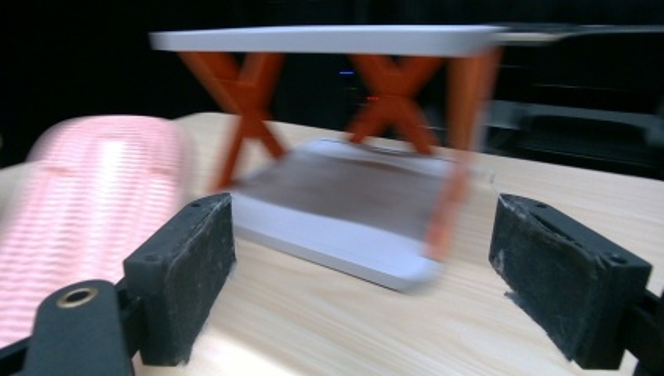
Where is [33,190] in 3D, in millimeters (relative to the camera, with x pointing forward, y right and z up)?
(227, -200, -2)

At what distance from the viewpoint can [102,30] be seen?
1.071 meters

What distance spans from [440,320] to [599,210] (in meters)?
0.248

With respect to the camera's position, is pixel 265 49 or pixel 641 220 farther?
pixel 641 220

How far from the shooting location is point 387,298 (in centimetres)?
24.4

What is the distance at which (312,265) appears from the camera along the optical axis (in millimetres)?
278

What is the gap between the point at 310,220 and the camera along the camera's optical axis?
0.320 m

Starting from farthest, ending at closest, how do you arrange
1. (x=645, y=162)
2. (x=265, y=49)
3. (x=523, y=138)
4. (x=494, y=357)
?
(x=523, y=138) > (x=645, y=162) > (x=265, y=49) > (x=494, y=357)

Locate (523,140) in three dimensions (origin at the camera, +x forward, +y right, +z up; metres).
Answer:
(1.187, 0.675, 0.166)

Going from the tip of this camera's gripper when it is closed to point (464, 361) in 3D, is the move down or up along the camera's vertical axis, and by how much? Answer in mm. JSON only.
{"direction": "down", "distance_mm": 95}

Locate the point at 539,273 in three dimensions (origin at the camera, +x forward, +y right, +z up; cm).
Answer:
(7.8, 4.8, -2.0)

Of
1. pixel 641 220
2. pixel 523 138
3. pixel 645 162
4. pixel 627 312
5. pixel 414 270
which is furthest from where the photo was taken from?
pixel 523 138

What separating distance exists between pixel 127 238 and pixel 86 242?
2.3cm

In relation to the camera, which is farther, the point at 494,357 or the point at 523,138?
the point at 523,138

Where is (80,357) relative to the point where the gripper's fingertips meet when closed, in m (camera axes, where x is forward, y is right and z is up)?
(-0.066, -0.043, -0.017)

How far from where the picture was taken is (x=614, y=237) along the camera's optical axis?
0.307 meters

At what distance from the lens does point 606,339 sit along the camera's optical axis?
0.066 meters

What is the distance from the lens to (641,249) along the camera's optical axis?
11.47 inches

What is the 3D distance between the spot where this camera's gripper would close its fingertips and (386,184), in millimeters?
282

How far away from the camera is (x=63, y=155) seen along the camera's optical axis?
24.4 cm

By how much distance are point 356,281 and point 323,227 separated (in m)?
0.065

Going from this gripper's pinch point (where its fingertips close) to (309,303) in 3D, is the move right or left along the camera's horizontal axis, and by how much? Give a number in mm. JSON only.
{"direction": "left", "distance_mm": 24}

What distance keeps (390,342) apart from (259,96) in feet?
0.992

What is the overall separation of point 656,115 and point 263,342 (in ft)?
6.828

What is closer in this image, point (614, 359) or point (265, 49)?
point (614, 359)

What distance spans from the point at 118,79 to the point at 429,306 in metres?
1.331

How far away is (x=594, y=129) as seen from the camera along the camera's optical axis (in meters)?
1.227
